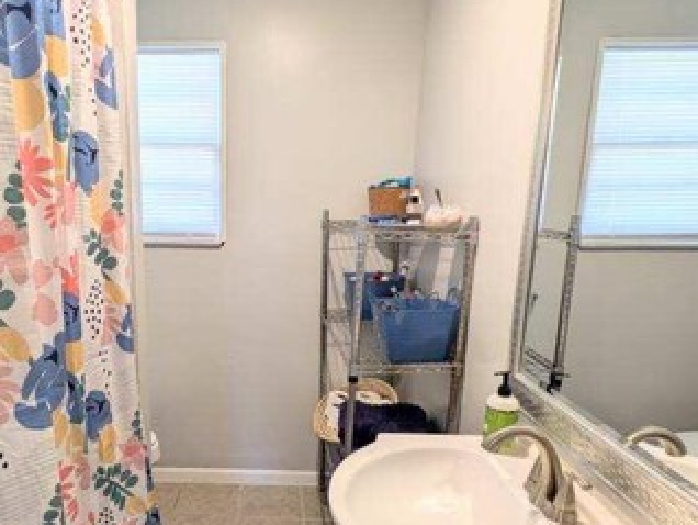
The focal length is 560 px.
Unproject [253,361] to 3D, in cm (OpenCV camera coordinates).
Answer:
(-48, 49, 268)

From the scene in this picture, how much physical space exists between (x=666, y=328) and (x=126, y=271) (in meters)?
1.23

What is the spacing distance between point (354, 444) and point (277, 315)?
2.67 ft

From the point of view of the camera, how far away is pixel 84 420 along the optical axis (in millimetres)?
1209

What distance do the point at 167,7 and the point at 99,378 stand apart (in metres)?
1.88

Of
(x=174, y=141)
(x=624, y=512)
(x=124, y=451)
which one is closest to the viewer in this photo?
(x=624, y=512)

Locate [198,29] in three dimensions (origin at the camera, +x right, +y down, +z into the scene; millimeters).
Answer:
(-689, -1007, 2551)

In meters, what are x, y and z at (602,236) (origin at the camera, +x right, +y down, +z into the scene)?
(0.45, -0.04, 1.17)

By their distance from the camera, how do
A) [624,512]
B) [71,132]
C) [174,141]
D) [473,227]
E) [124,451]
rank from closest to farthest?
[624,512], [71,132], [124,451], [473,227], [174,141]

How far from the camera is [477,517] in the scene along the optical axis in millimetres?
1233

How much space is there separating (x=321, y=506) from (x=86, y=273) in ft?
5.87

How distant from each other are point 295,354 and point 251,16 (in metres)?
1.53

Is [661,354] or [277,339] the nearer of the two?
[661,354]

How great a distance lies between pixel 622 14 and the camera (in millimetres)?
1166

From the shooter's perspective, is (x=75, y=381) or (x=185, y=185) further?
(x=185, y=185)

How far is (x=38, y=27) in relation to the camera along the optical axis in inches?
39.7

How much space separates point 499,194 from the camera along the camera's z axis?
1.66m

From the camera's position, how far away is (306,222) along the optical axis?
2658mm

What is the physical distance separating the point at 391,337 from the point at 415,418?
1.50 ft

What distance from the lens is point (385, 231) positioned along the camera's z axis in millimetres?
1959

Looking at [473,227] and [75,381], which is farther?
[473,227]

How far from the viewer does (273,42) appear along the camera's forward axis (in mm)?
2592

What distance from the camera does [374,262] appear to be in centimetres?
278
